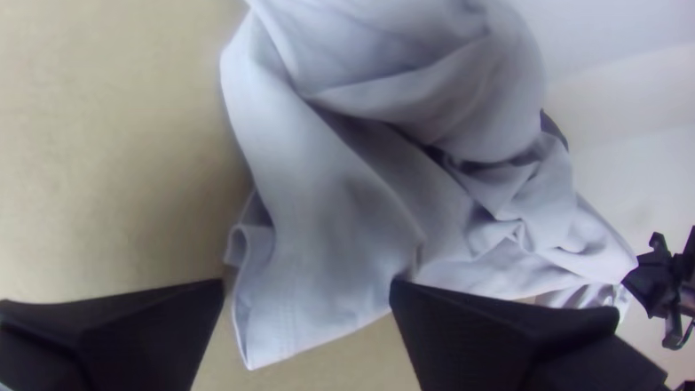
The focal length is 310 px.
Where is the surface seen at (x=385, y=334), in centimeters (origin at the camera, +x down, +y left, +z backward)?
(8.3, -2.5, -17.0)

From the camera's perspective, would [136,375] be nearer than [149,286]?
Yes

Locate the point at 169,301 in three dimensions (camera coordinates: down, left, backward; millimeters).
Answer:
(26, 44, -63)

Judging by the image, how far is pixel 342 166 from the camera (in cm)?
11.3

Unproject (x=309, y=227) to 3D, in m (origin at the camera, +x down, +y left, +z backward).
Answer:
(0.012, 0.014, -0.109)

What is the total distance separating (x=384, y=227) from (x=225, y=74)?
9.3cm

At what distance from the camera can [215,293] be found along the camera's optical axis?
96 millimetres

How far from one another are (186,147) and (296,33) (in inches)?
2.70

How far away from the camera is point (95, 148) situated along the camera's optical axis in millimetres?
82

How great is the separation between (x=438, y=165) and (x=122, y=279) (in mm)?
140

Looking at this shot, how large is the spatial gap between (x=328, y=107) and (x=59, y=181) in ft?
0.35

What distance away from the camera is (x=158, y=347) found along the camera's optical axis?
5.5cm

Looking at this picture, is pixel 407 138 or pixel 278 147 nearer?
pixel 278 147

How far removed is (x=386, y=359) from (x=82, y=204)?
0.18 metres

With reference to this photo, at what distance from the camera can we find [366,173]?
116 millimetres

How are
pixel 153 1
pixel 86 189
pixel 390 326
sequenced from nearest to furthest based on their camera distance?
pixel 86 189, pixel 153 1, pixel 390 326

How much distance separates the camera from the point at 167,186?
10.1cm

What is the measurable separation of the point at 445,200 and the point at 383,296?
5.5 centimetres

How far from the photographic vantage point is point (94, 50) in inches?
3.26

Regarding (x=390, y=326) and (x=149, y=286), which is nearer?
(x=149, y=286)

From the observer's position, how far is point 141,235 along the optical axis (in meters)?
0.09

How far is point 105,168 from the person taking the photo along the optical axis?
3.32 inches

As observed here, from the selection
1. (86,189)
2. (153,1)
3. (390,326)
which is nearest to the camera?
(86,189)
